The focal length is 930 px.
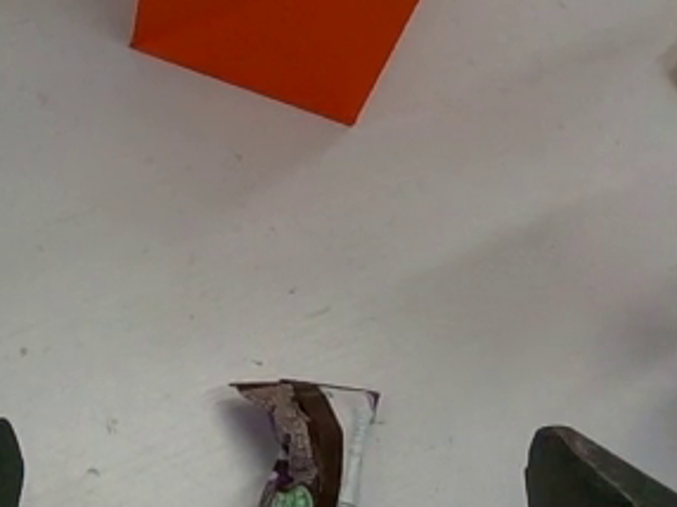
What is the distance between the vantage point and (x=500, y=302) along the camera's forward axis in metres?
0.438

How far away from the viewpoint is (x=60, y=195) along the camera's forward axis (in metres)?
0.395

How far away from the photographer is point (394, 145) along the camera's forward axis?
459mm

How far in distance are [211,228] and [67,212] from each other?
0.062 m

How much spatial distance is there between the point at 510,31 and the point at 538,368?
191 millimetres

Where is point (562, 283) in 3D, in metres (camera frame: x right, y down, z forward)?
(0.107, 0.015, 0.453)

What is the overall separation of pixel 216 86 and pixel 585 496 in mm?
354

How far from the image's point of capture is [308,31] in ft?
1.346

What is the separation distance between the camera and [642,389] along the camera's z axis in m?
0.439

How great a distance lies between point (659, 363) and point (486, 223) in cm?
10.7

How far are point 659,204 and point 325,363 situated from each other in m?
0.209

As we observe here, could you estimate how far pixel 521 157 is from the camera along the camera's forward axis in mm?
479

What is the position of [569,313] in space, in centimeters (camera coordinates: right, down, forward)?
(10.9, 2.9, 44.6)

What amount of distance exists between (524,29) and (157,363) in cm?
27.9

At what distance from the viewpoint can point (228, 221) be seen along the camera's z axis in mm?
414

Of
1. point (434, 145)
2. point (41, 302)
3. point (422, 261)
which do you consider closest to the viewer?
point (41, 302)

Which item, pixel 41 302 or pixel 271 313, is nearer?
pixel 41 302

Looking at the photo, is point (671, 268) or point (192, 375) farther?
point (671, 268)

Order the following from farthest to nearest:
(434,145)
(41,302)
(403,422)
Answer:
(434,145), (403,422), (41,302)

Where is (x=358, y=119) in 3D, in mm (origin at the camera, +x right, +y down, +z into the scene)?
(9, -64, 459)

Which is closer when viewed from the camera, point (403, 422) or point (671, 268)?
point (403, 422)

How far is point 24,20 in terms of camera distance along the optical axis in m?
0.428

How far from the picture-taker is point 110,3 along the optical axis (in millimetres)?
445
